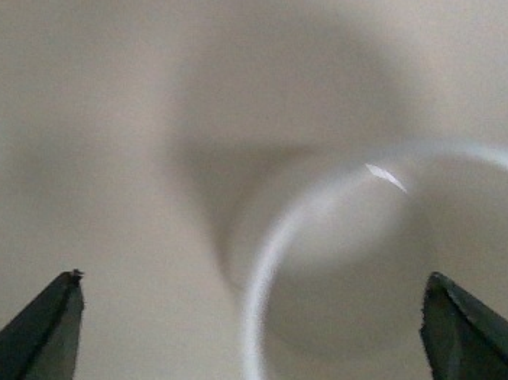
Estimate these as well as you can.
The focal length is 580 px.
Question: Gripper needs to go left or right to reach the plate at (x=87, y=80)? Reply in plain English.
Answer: Left for the plate at (x=87, y=80).

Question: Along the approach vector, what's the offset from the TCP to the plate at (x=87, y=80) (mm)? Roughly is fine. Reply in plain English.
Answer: I'd say 120 mm.

